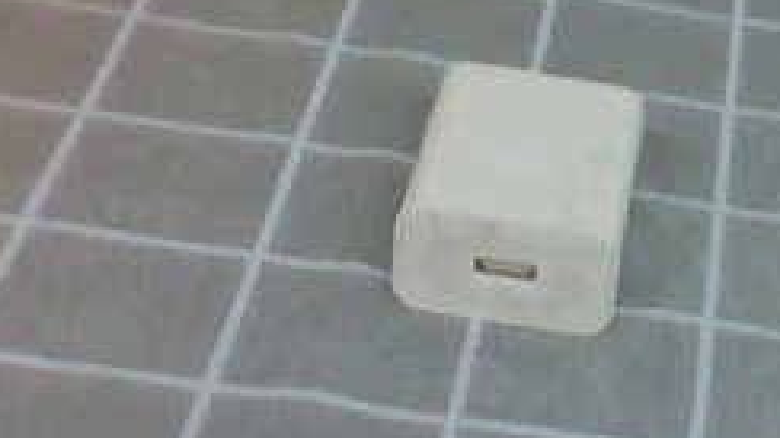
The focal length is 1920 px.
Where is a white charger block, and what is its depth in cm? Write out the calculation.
Position in the image: (519, 199)
Edges: (496, 321), (534, 71)
Span in pixels = sqrt((534 - 496)**2 + (321 - 71)**2) = 253 px
Actual span ~ 5.6 cm
Depth = focal length * actual span / span in pixels = 1920 * 5.6 / 253 = 42.5 cm
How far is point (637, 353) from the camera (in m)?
0.40
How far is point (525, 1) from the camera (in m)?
0.49
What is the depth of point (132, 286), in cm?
39.8
